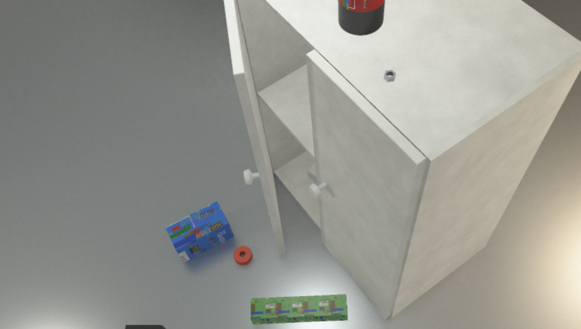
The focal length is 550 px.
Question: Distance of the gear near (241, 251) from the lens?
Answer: ~1205 millimetres

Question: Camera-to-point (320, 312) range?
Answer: ~1096 millimetres

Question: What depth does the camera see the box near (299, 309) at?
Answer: ~1103 millimetres

